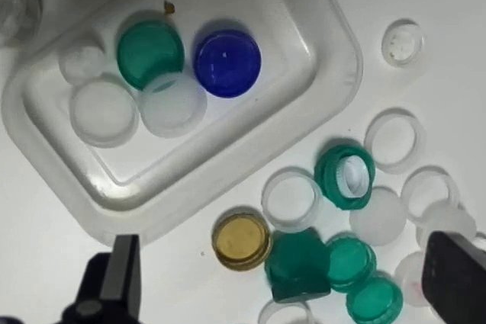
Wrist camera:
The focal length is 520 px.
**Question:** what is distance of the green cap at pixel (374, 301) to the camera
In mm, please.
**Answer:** Approximately 389 millimetres.

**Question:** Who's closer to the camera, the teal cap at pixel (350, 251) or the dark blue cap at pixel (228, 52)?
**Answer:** The closer one is the dark blue cap.

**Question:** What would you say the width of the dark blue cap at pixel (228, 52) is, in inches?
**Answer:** Approximately 1.6 inches.

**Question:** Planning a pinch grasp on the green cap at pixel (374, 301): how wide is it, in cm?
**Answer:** 4.1 centimetres, roughly.

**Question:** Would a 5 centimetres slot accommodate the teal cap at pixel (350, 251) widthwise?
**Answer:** yes

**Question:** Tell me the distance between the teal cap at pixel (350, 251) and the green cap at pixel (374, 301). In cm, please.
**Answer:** About 4.9 centimetres apart.

